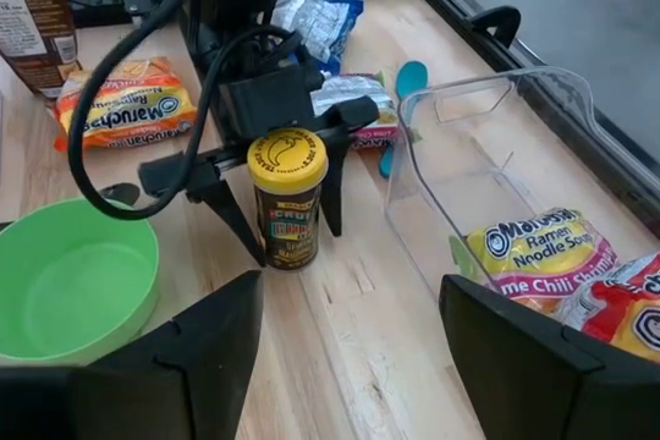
- Looking at the image, how far left or right of the fingertips is the yellow-lidded jar at (286, 201)?
- 3.0 centimeters to the left
- Lateral offset direction of the green bowl at (58, 284) relative to the TCP: left or right?
- left
- Distance from the jaw tips to the green bowl at (58, 284) along the approach axis?
- 16.7 centimeters
- Teleop check — nudging the hand 30 centimeters forward, would it still be short of the yellow-lidded jar at (286, 201)?
- no
